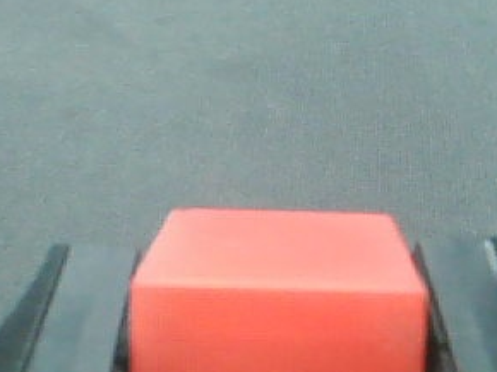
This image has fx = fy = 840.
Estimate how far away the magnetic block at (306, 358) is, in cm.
9.5
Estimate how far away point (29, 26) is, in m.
0.694
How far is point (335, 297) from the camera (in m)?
0.095
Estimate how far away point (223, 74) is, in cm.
63.1
